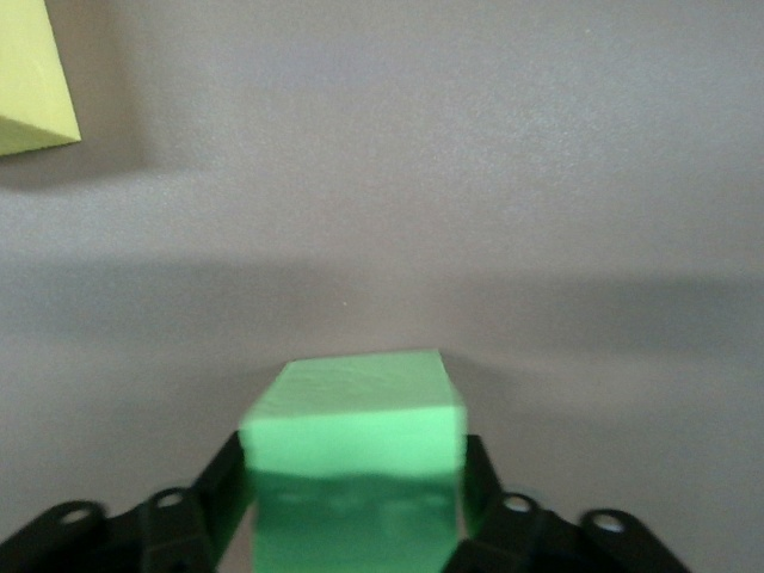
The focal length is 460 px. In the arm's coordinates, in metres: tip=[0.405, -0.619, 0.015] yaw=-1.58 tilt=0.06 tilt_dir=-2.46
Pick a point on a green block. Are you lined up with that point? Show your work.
Green block: pixel (353, 438)
Where the gripper would land: (356, 466)
Gap right in the image ≈ 0.002 m
Gap up in the image ≈ 0.027 m
Image right, in the arm's axes = (cos(yaw), sin(yaw)) = (cos(-1.58), sin(-1.58)) = (-0.009, -1.000)
Image up, in the arm's axes = (-sin(yaw), cos(yaw)) = (1.000, -0.009)
Move = gap right × image right + gap up × image up = 0.002 × (-0.009, -1.000) + 0.027 × (1.000, -0.009) = (0.027, -0.002) m
Goal = tip + move = (0.405, -0.619) + (0.027, -0.002) = (0.432, -0.621) m
Distance to move = √(0.027² + (-0.002)²) = 0.027 m
Lined up (within 0.02 m)? 0.027 ≥ 0.02, so no
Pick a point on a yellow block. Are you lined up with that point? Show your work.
Yellow block: pixel (38, 119)
Where the gripper would land: (356, 466)
Gap right in the image ≈ -0.097 m
Gap up in the image ≈ 0.120 m
Image right, in the arm's axes = (cos(yaw), sin(yaw)) = (cos(-1.58), sin(-1.58)) = (-0.009, -1.000)
Image up, in the arm's axes = (-sin(yaw), cos(yaw)) = (1.000, -0.009)
Move = gap right × image right + gap up × image up = -0.097 × (-0.009, -1.000) + 0.120 × (1.000, -0.009) = (0.121, 0.096) m
Goal = tip + move = (0.405, -0.619) + (0.121, 0.096) = (0.526, -0.523) m
Distance to move = √(0.121² + 0.096²) = 0.154 m
Lined up (within 0.02 m)? 0.154 ≥ 0.02, so no
